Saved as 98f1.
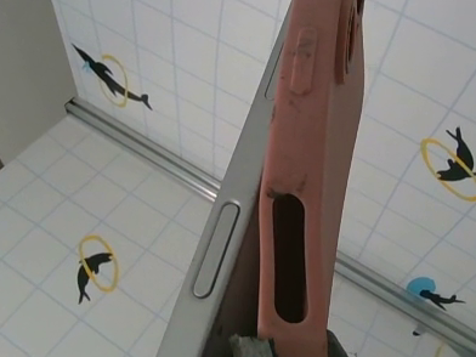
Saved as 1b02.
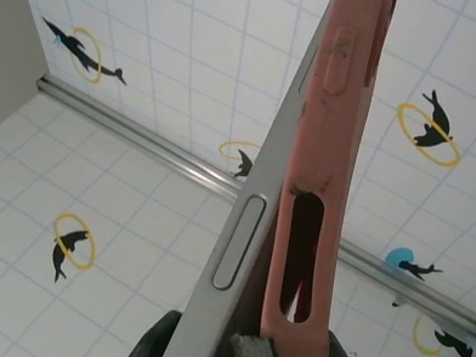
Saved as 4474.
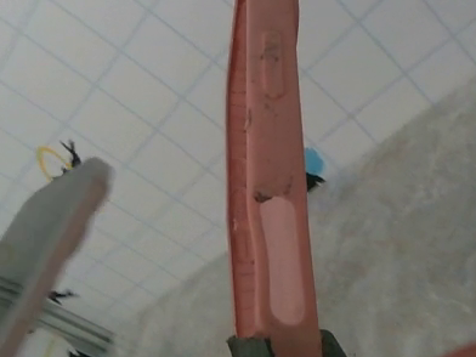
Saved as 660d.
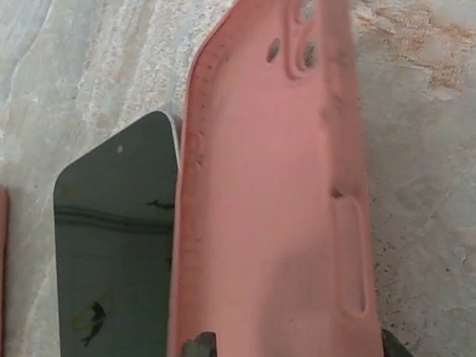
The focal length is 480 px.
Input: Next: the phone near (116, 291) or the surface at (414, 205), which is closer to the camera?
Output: the surface at (414, 205)
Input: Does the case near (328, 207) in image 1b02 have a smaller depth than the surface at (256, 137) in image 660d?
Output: yes
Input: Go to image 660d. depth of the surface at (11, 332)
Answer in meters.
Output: 0.217m
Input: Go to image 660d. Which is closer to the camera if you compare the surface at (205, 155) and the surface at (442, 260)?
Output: the surface at (442, 260)
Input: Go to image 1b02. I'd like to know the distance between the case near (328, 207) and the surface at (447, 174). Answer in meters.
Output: 0.588m
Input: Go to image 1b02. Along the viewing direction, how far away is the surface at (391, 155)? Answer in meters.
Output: 0.644m
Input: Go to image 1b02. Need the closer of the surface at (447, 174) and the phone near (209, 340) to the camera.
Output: the phone near (209, 340)
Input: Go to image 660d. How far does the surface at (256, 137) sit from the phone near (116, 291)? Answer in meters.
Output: 0.080m
